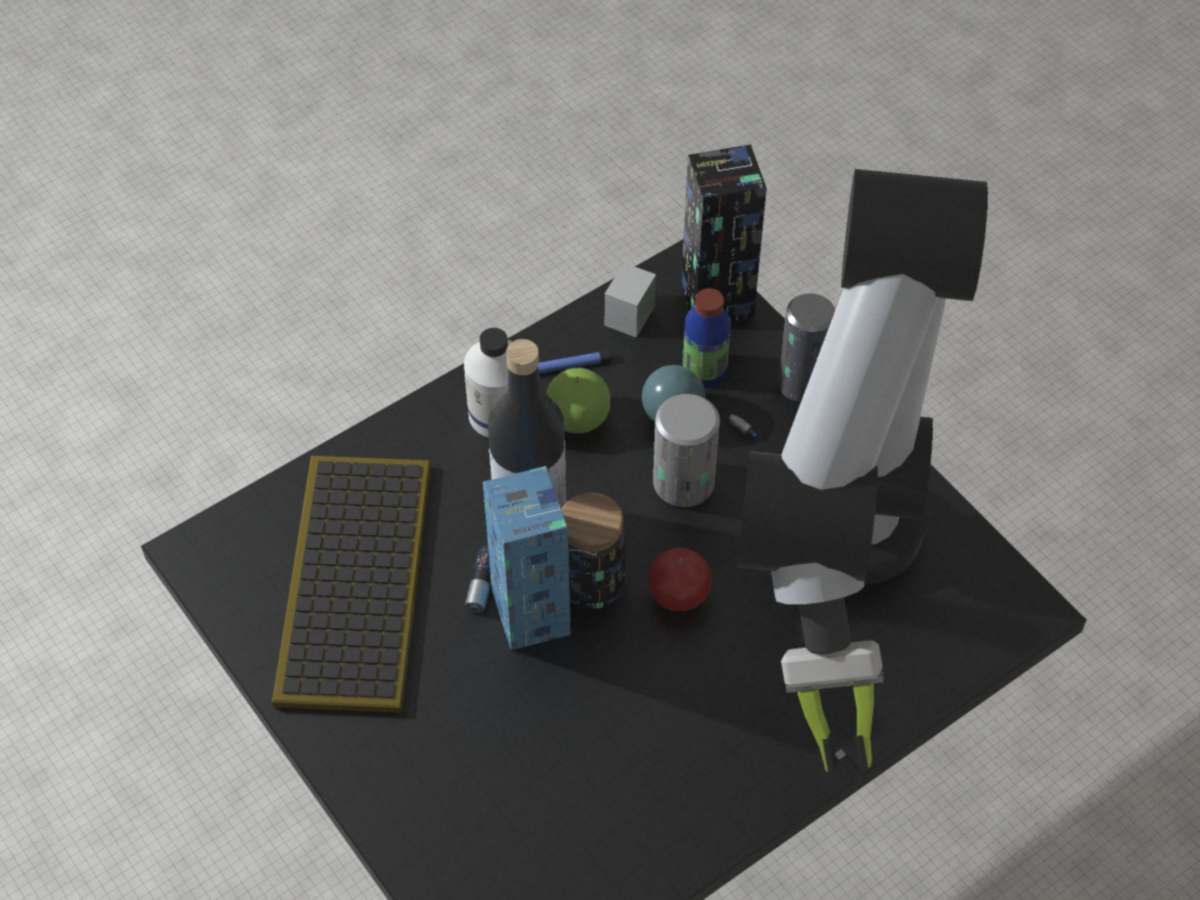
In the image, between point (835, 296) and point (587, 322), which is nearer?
point (587, 322)

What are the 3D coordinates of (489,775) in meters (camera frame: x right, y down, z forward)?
(-0.109, 0.320, 2.006)

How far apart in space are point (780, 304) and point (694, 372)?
3.899 ft

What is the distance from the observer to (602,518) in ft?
6.66

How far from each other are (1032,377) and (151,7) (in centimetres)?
178.0

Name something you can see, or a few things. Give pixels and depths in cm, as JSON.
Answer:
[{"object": "box", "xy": [528, 557], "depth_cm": 195.2}, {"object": "bottle", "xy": [707, 338], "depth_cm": 220.6}]

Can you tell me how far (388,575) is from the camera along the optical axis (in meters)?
2.12

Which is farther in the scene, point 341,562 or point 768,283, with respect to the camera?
point 768,283

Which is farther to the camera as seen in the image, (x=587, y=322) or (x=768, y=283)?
(x=768, y=283)

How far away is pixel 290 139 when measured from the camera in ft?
11.94

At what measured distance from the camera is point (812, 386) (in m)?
1.79

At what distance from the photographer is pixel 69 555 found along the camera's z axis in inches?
123.51

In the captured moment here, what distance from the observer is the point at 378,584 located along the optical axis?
2.11 metres

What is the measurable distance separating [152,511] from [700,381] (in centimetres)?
127.0

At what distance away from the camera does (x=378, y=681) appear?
2.05m

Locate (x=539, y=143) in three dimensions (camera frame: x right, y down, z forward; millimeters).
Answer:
(-108, -547, 3634)

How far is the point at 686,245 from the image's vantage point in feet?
7.51

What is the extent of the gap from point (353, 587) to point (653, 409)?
0.38m
